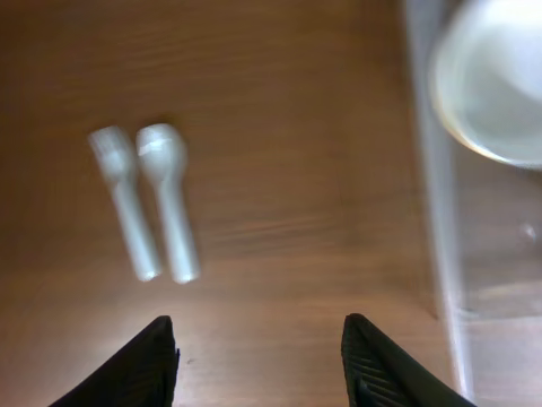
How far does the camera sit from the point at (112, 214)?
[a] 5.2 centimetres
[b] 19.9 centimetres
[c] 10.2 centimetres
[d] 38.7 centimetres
d
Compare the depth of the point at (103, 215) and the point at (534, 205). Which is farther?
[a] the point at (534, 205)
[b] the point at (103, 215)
b
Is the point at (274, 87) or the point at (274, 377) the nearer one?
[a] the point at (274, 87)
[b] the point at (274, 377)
a
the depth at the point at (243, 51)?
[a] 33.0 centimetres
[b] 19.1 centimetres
a
